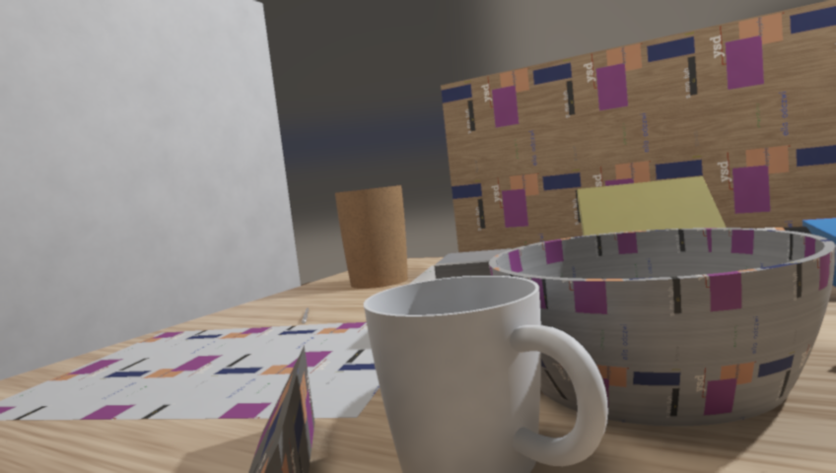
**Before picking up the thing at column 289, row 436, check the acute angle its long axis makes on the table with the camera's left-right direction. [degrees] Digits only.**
82

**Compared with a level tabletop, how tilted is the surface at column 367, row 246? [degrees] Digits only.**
87

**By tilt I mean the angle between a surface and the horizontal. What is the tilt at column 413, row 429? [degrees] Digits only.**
83

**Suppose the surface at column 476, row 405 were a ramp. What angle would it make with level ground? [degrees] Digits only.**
84

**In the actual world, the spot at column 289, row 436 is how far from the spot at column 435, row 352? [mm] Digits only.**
64

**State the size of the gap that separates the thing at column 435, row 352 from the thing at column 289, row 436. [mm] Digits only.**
36

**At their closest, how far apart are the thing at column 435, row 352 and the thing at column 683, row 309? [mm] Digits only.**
10

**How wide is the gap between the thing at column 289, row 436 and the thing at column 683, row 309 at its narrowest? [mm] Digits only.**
111

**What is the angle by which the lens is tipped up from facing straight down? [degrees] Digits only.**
85

